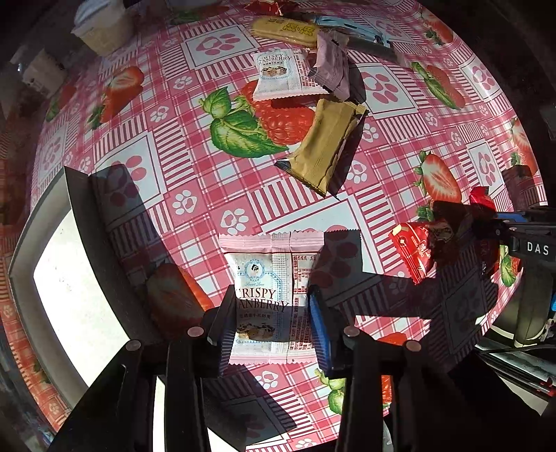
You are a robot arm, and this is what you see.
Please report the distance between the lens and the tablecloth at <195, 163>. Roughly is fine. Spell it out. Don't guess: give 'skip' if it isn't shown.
One hundred fifty millimetres
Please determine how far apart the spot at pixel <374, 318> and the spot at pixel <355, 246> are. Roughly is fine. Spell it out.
Sixty-one millimetres
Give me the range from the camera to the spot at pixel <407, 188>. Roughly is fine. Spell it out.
One hundred fifty-two millimetres
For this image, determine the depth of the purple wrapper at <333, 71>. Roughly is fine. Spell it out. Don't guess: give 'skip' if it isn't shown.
One hundred twenty-nine millimetres
